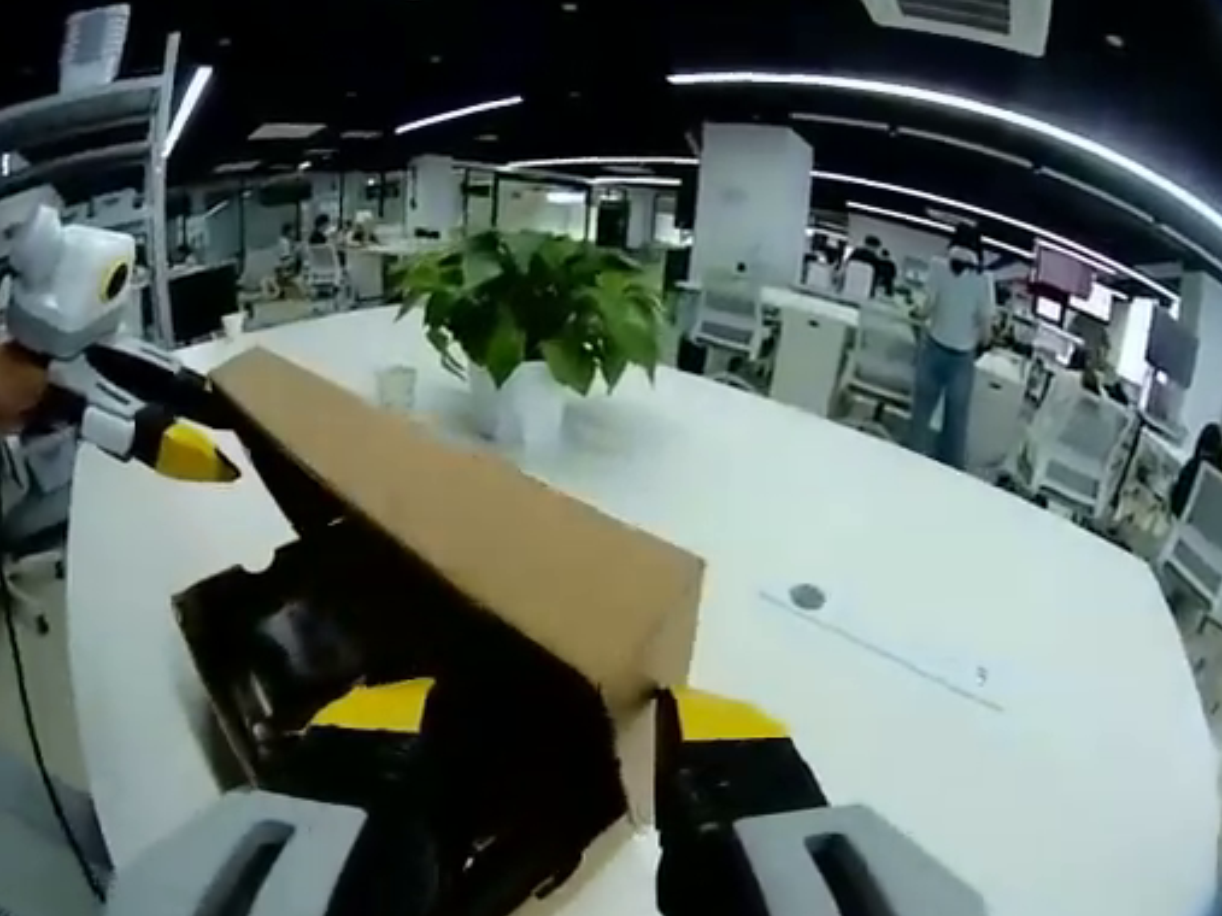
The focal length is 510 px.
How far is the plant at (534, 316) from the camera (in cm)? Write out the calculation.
Physical size ≈ 16.4 cm
Opposite edges: (532, 362), (540, 232)
Apparent size = sqrt((540 - 532)^2 + (362 - 232)^2) = 130 px
Distance from the camera = focal length * physical size / apparent size = 510 * 16.4 / 130 = 64.3 cm
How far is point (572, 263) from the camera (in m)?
0.619
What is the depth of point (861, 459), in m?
0.754
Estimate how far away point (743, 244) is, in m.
4.903
